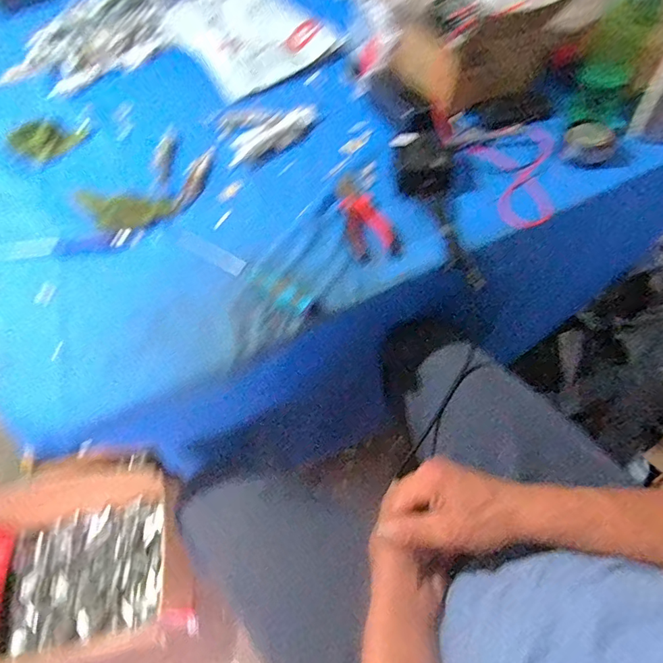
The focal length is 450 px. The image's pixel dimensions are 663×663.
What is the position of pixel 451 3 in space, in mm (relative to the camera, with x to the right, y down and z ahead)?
(192, -526, 723)

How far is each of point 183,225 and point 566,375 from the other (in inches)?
34.62

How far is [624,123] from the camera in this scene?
663 millimetres

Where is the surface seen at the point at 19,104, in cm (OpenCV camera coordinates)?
(-54.5, -39.8, 79.0)

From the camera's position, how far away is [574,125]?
633 millimetres

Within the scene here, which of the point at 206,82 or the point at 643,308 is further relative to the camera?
the point at 643,308

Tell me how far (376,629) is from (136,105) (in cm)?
83.0

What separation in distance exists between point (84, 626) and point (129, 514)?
8.18 inches

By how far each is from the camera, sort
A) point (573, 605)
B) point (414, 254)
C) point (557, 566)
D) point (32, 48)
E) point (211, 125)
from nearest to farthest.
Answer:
point (573, 605) < point (557, 566) < point (414, 254) < point (211, 125) < point (32, 48)

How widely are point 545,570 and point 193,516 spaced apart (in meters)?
0.395

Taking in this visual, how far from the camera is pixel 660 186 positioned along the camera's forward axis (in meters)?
0.790

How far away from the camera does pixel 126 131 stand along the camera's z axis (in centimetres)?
72.6

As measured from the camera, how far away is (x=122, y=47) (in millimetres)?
850

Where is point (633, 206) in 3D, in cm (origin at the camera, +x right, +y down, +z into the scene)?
(55.8, -23.0, 83.4)

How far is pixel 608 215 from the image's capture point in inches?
33.97

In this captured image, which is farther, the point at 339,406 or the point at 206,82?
the point at 206,82

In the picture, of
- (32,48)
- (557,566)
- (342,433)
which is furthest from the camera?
(32,48)

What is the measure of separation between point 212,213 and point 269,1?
616mm

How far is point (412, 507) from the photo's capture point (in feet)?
1.235

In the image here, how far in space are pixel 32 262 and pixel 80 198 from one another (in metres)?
0.116

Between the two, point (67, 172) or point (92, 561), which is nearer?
point (67, 172)

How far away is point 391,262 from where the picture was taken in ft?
1.771

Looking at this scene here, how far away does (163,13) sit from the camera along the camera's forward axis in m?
0.918
